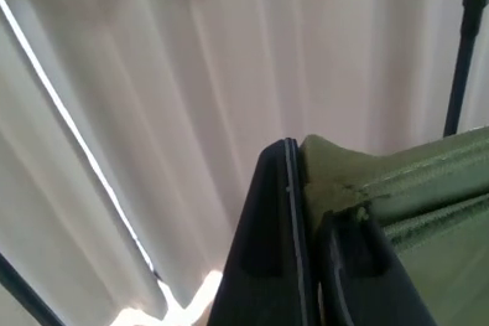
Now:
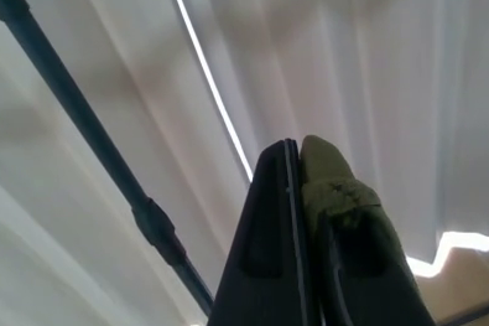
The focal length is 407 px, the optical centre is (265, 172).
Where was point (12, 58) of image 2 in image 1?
out of view
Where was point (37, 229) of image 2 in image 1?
out of view
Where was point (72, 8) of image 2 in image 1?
out of view
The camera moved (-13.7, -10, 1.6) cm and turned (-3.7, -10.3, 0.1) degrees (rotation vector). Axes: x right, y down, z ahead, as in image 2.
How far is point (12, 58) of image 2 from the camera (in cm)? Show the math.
In image 1: out of view, so can't triangulate
Estimated depth ≈ 58.0 cm
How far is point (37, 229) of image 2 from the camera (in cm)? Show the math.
In image 1: out of view, so can't triangulate
Estimated depth ≈ 81.6 cm
